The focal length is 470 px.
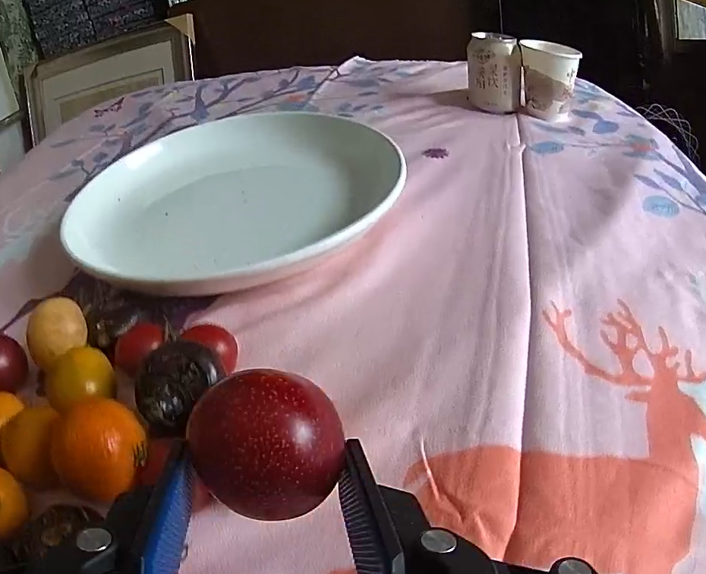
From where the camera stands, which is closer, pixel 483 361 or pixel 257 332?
pixel 483 361

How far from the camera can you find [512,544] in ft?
0.48

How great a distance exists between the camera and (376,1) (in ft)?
3.62

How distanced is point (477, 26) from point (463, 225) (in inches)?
41.81

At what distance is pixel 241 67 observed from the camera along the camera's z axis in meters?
1.24

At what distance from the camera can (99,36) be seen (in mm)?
1272

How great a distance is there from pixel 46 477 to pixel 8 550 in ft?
0.13

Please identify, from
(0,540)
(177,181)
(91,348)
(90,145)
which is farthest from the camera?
(90,145)

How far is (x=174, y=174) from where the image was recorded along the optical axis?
0.39 metres

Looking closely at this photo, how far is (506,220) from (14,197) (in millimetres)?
512

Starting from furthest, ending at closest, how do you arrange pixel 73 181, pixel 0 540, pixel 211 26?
pixel 211 26
pixel 73 181
pixel 0 540

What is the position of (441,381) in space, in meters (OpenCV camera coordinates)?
(0.042, 0.043, 0.213)

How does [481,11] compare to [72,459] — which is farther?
[481,11]

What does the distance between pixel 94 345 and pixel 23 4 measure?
176.9 centimetres

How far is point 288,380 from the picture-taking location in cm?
10.8

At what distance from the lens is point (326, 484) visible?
102 millimetres

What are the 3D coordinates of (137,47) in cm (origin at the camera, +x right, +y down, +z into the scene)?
(-60.7, -74.7, 117.3)

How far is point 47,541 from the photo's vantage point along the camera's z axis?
12.9 cm

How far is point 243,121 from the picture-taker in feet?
1.39

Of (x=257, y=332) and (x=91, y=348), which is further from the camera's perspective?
(x=257, y=332)

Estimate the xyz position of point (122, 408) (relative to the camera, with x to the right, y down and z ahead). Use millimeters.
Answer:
(-91, 48, 165)

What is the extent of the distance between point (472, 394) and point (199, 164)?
31.8 centimetres

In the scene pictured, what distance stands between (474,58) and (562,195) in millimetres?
238
